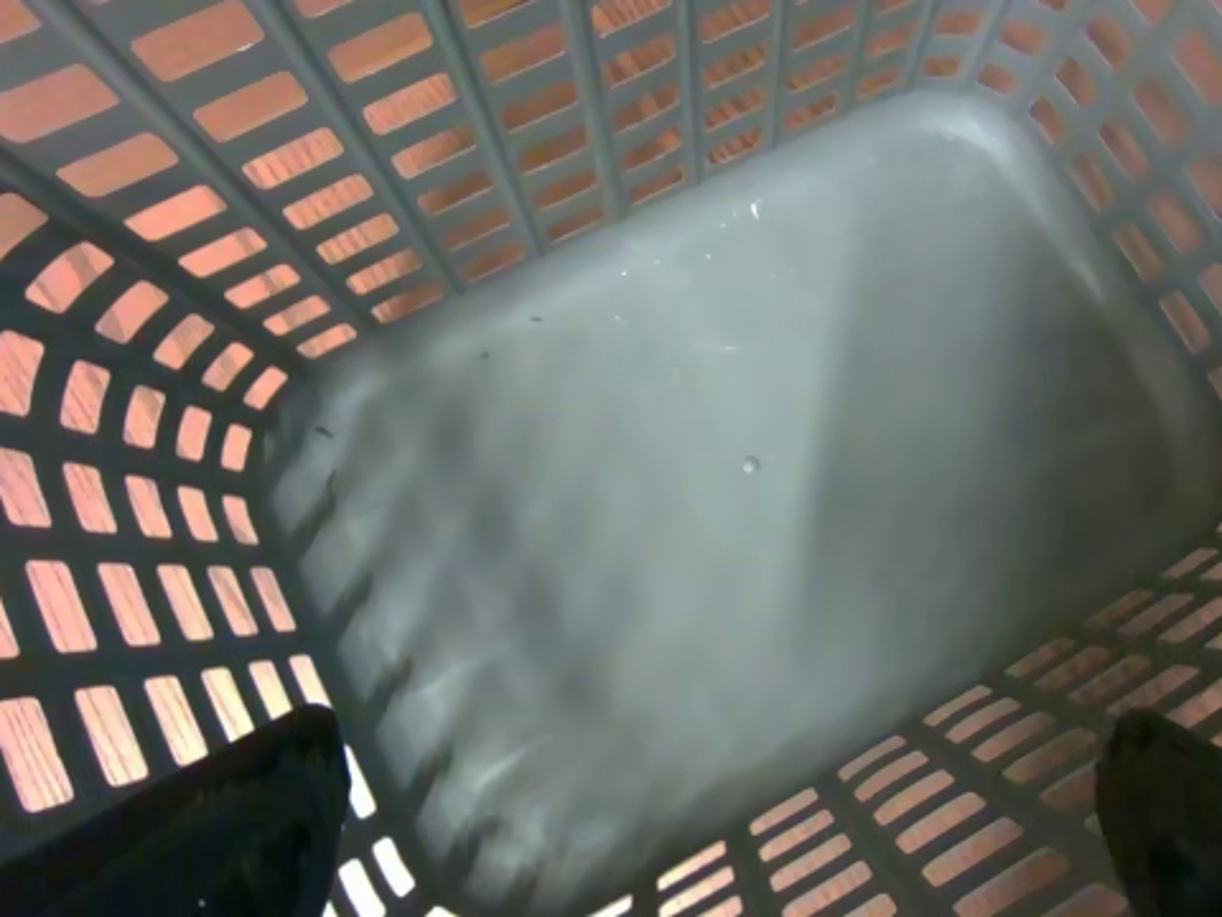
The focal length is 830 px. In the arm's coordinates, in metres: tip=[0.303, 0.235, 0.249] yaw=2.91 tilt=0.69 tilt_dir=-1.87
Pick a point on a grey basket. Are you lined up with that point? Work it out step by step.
Grey basket: pixel (739, 459)
Spot straight below the gripper: (678, 685)
Gap right in the image ≈ 0.021 m
Gap up in the image ≈ 0.080 m
Image right, in the arm's axes = (cos(yaw), sin(yaw)) = (cos(2.91), sin(2.91)) = (-0.973, 0.230)
Image up, in the arm's axes = (-sin(yaw), cos(yaw)) = (-0.230, -0.973)
Move = gap right * image right + gap up * image up = 0.021 * (-0.973, 0.230) + 0.080 * (-0.230, -0.973) = (-0.039, -0.073) m
Target = tip + move = (0.303, 0.235) + (-0.039, -0.073) = (0.264, 0.162) m
Distance to move = sqrt((-0.039)^2 + (-0.073)^2) = 0.083 m
Lined up (within 0.02 m)? 0.083 >= 0.02, so no
